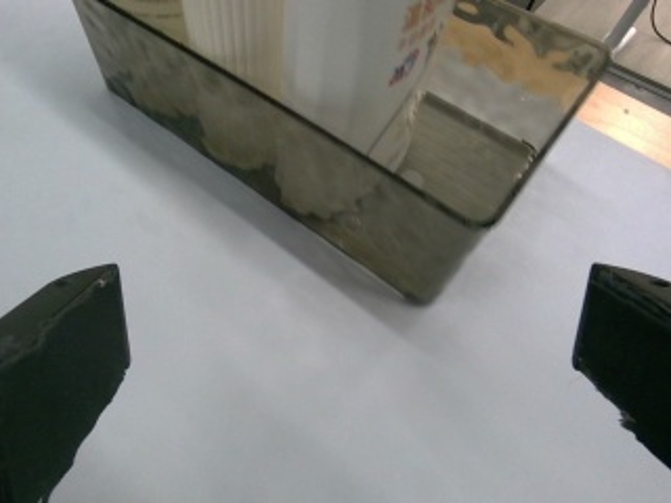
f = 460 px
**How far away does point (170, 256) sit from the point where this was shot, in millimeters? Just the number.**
239

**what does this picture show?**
A wrist camera view of a tinted clear bin holding whitish containers on a white surface, with dark gripper fingers at both sides.

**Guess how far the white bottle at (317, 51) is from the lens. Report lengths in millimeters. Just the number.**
174

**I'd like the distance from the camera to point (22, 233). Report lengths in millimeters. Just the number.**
236

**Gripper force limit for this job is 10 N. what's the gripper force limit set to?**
10 N

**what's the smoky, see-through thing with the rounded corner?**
It's an open-topped translucent bin.

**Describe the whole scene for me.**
A smoky see-through bin with pale containers standing in it sits on a white surface. Two dark gripper fingers come in from the left and right edges. A bit of floor shows in the top right corner.

